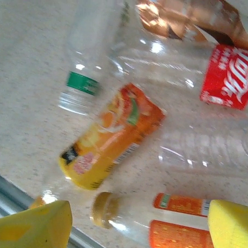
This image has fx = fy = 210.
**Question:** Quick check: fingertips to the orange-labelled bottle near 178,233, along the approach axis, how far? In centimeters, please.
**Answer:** 6.5 cm

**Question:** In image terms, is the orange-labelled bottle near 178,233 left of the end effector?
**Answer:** No

